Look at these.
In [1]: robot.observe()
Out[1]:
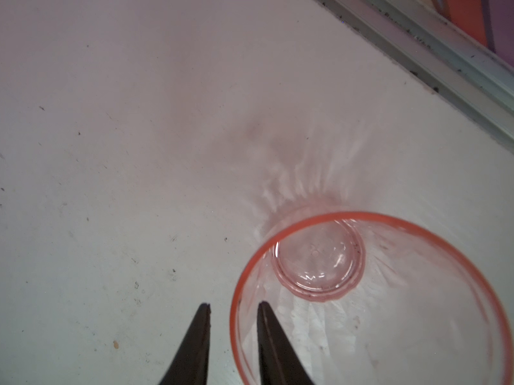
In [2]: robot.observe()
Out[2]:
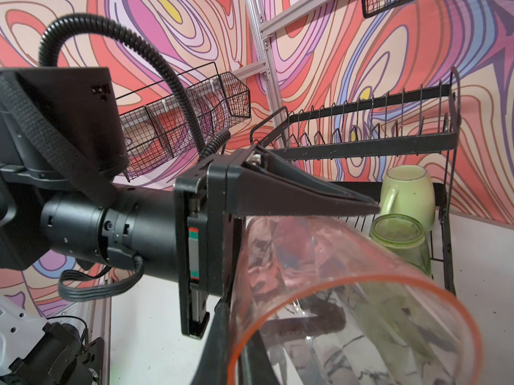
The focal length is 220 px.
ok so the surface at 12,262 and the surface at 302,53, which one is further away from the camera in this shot surface at 302,53
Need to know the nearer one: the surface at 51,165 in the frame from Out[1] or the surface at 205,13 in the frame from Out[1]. surface at 205,13 in the frame from Out[1]
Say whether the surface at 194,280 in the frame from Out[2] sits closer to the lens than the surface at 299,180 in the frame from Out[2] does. yes
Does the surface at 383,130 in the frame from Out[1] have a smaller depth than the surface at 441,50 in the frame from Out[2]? yes
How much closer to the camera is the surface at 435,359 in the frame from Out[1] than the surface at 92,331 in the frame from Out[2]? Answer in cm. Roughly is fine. 30
